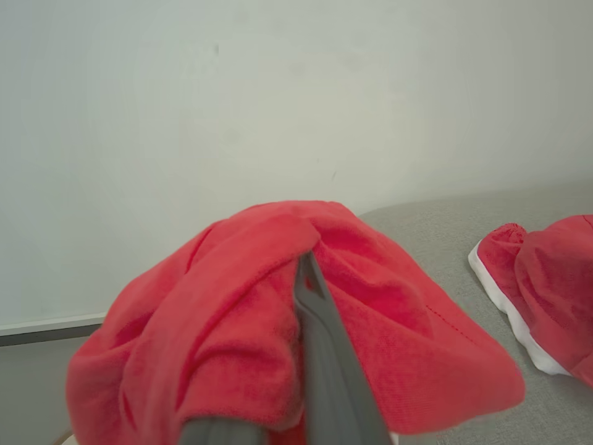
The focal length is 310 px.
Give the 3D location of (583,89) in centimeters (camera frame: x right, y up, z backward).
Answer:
(56.9, 26.4, -59.3)

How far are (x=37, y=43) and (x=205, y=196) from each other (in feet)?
1.120

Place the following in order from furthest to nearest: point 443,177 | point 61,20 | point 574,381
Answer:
point 443,177, point 61,20, point 574,381

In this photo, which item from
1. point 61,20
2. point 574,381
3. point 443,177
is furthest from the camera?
point 443,177

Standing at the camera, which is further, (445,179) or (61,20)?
(445,179)

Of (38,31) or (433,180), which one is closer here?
(38,31)

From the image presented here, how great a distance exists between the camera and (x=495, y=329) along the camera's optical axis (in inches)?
11.50

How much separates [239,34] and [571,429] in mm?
619

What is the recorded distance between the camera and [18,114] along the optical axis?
0.508 metres

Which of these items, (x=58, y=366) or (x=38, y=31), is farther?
(x=58, y=366)

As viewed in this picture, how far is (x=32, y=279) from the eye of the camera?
65.4 cm

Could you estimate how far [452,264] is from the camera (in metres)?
0.382

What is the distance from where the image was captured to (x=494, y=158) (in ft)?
2.116

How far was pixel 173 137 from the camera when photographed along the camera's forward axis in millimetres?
556

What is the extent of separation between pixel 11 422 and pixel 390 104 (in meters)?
0.987

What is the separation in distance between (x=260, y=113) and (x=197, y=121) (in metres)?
0.111

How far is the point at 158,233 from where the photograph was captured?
0.641 metres

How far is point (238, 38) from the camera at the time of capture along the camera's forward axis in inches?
19.72

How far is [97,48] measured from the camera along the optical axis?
1.582 feet

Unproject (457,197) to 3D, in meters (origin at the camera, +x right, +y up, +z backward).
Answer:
(0.361, 0.056, -0.681)

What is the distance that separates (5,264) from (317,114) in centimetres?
72.6

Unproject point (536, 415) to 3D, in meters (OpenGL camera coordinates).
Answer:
(0.196, -0.156, -0.227)

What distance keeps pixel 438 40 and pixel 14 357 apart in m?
1.151
